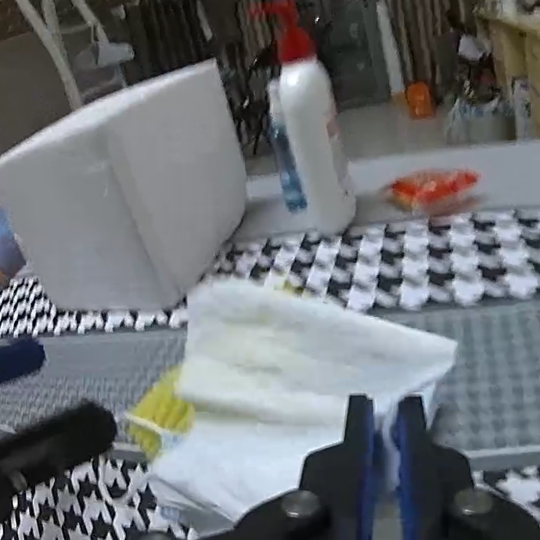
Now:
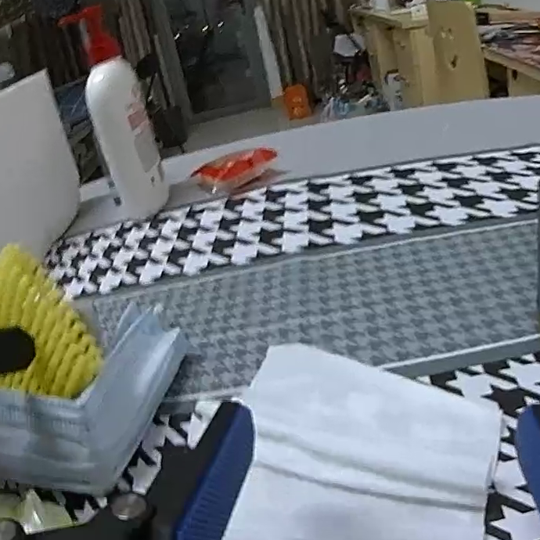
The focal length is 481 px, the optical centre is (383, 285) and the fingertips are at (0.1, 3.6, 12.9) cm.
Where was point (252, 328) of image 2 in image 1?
[503, 381]
